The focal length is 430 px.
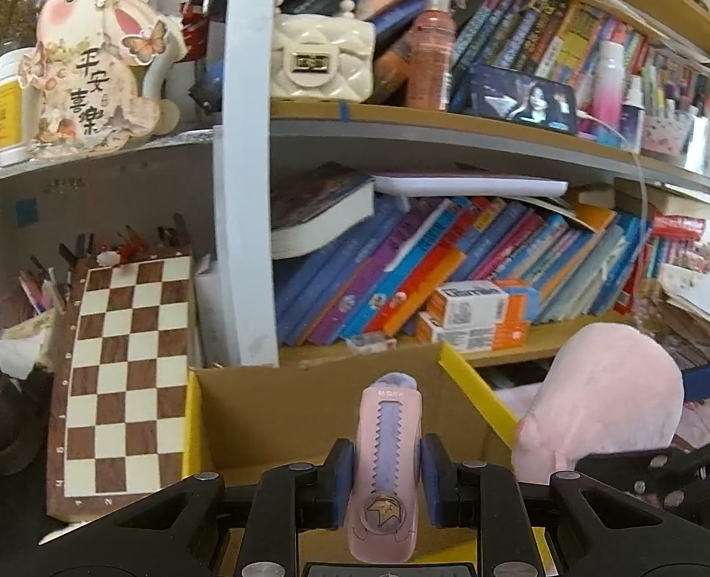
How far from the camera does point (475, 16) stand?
0.430m

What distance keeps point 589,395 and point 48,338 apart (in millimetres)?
536

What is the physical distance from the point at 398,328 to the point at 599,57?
478 millimetres

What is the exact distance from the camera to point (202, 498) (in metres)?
0.080

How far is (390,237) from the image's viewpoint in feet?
1.666

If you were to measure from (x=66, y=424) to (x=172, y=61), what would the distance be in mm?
334

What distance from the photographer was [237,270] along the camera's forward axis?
0.381 metres

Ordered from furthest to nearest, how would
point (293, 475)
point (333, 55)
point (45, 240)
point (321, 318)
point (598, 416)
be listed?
point (45, 240) > point (321, 318) > point (333, 55) > point (598, 416) > point (293, 475)

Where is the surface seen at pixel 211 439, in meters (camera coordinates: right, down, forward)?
(-0.133, 0.133, 0.358)

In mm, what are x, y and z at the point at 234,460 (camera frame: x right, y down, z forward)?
(-118, 160, 374)

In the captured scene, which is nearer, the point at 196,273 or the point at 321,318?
the point at 196,273

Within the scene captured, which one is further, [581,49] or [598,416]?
[581,49]

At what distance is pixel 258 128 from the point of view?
34.2 centimetres

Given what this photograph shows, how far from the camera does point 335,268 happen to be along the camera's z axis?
1.656 ft

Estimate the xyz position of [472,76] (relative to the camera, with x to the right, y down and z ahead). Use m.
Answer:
(0.129, -0.249, 0.442)

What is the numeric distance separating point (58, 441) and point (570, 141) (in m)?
0.615

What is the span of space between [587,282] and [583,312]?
6.6 centimetres

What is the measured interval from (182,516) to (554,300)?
2.065 ft

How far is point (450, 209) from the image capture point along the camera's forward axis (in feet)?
1.685

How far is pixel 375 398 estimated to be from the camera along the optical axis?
0.148 meters

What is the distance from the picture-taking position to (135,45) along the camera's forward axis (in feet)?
0.909

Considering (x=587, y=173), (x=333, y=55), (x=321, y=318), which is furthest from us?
(x=587, y=173)

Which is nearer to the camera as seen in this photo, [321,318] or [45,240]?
[321,318]
